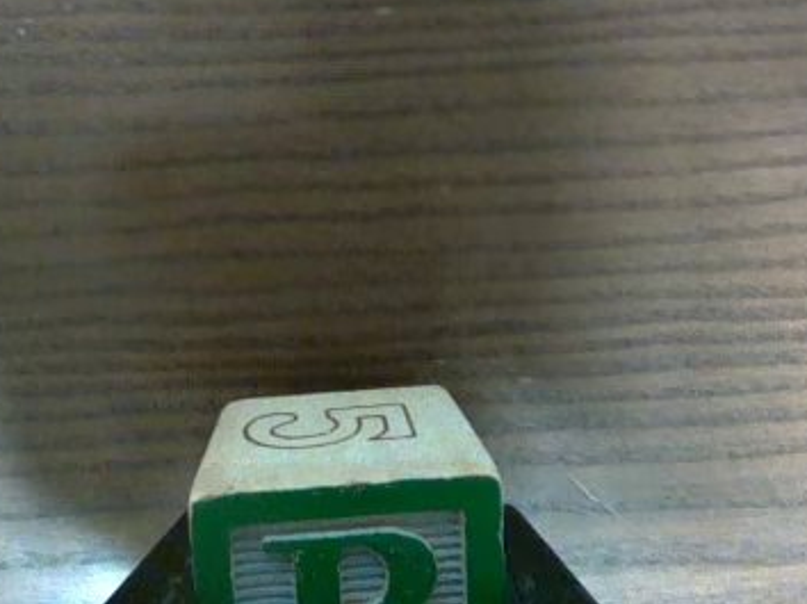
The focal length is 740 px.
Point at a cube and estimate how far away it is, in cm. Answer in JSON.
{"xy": [347, 491], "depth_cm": 7.0}
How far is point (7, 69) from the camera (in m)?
0.104
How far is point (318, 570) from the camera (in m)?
0.070
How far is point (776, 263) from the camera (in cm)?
11.3
